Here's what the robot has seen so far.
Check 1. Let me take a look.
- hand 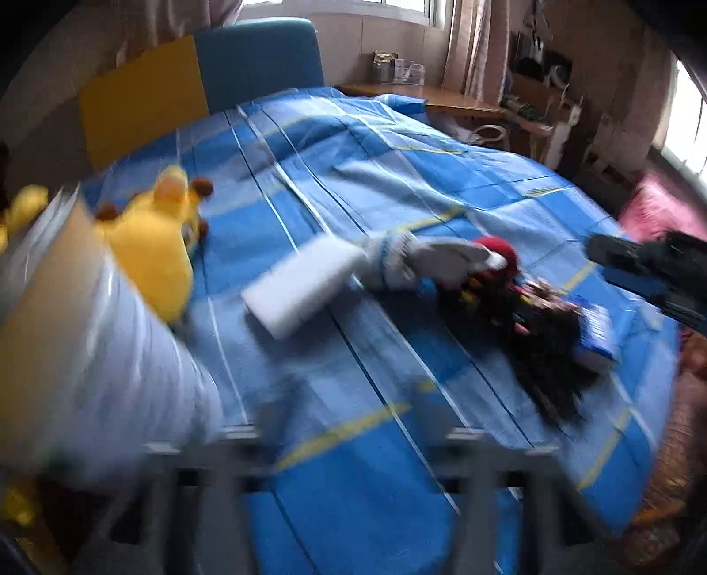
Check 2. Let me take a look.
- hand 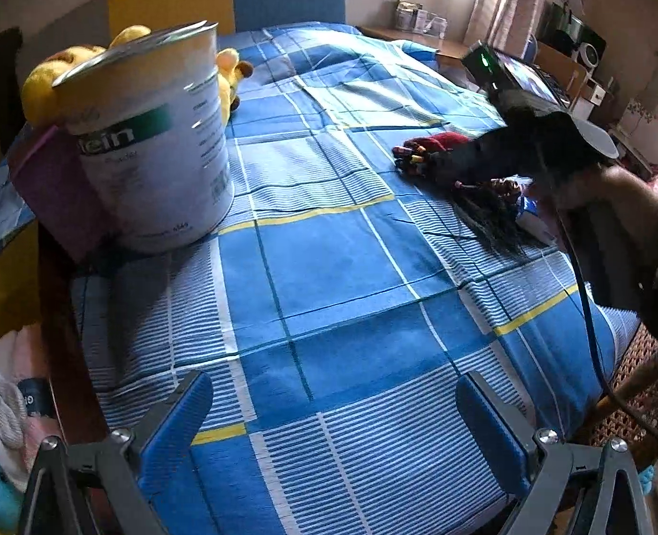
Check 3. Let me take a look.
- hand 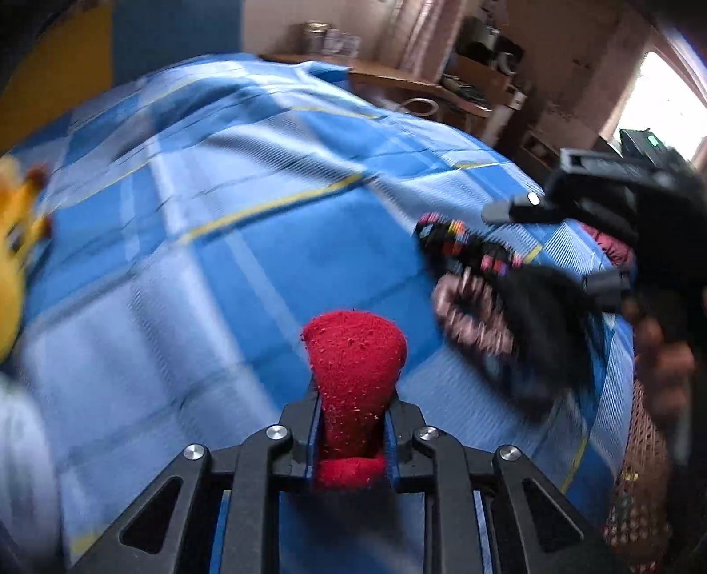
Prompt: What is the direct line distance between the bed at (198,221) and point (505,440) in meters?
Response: I'd say 0.264 metres.

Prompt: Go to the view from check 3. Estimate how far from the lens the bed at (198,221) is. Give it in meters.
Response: Estimated at 0.180 metres.

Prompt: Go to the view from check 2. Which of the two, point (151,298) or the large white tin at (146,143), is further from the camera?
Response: Farther: point (151,298)

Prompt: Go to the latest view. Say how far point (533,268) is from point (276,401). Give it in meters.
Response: roughly 0.173 metres

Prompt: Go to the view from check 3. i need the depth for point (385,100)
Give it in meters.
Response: About 0.799 metres.

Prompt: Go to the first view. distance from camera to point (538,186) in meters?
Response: Depth: 0.390 metres.

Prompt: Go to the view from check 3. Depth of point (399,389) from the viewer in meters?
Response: About 0.142 metres from the camera.

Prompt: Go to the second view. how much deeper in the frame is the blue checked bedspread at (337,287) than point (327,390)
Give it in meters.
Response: Close to 0.046 metres.

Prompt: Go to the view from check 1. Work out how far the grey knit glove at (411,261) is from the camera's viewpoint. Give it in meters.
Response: Somewhere near 0.206 metres.

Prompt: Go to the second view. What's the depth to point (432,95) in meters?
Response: Approximately 0.468 metres.

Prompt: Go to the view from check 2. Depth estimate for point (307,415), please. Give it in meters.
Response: I'd say 0.155 metres.

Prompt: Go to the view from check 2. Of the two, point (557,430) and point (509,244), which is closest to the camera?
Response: Point (557,430) is closer.

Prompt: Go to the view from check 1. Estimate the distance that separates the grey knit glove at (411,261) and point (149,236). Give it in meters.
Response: Best guess: 0.201 metres.

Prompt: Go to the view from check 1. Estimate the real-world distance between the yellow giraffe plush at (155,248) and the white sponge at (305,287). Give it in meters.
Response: About 0.122 metres apart.

